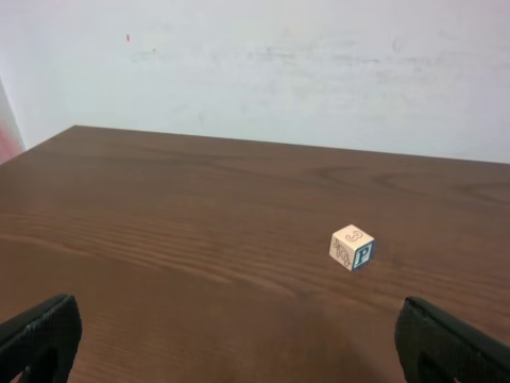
(1) Report the depth value at the block @ [352, 246].
Solution: 33.9cm
(2) Which side of the fingers is the block @ [352, 246] on, and how far over?
Solution: right by 11.5cm
